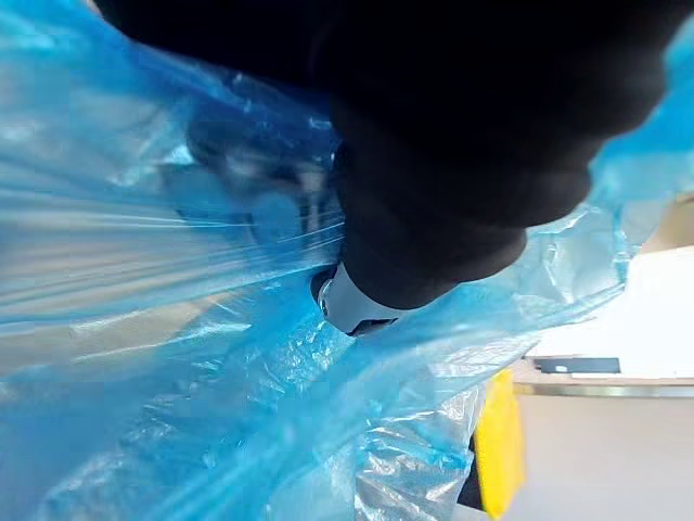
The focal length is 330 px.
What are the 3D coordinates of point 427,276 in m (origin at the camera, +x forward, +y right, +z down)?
(0.077, 0.017, 0.001)

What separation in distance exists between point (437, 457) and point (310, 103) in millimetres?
157

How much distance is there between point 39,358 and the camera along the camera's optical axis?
0.08 metres

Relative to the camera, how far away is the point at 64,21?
77mm

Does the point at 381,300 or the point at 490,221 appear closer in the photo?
the point at 490,221

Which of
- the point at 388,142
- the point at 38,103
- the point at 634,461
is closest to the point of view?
the point at 388,142

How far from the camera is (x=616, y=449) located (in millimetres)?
956

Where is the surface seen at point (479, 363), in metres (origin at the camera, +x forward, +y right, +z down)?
(0.141, 0.053, 0.040)

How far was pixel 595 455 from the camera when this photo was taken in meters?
0.98

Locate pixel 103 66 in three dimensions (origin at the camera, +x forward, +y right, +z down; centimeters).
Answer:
(8.4, -6.4, -5.2)

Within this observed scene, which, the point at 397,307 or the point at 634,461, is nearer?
the point at 397,307

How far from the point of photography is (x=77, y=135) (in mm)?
84

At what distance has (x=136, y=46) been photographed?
0.08 metres

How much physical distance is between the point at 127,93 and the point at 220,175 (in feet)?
0.10

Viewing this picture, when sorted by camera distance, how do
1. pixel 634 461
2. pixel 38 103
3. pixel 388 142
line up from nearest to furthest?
pixel 388 142 < pixel 38 103 < pixel 634 461

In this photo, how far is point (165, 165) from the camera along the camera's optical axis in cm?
9.4

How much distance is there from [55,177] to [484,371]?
6.25 inches

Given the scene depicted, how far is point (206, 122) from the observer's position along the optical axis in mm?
95

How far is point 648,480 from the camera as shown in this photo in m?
0.92

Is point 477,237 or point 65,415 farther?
point 65,415

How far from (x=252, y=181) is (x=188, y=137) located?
0.068 feet
